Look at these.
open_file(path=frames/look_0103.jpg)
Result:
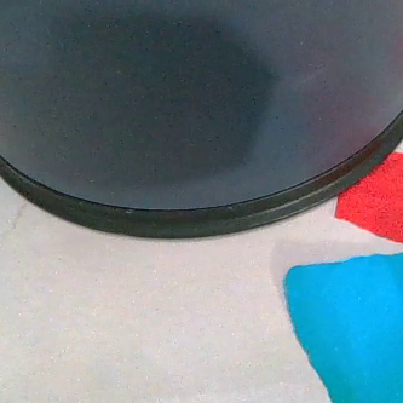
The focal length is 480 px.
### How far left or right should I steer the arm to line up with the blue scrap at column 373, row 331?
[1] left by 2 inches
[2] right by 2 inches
2

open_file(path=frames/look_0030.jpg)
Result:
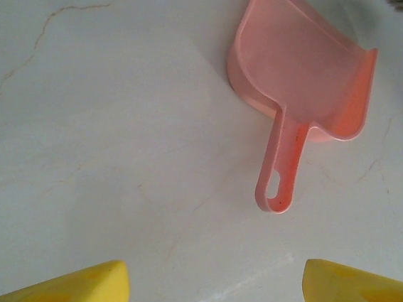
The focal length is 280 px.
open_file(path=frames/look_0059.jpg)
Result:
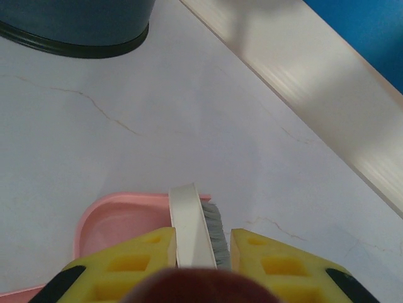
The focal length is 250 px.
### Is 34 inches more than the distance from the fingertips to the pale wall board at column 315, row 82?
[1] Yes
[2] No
1

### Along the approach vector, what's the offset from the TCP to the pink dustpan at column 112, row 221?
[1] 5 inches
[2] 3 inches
2

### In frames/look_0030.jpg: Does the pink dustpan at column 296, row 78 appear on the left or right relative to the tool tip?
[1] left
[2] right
2

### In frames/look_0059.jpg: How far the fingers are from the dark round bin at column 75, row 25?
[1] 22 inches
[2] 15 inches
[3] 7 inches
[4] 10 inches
4

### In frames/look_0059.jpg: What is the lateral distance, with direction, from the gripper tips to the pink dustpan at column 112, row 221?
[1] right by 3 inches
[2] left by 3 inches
2

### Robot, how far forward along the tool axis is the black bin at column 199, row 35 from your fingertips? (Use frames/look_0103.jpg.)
2 inches.

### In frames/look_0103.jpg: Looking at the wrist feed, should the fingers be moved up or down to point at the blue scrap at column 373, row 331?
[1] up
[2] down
2

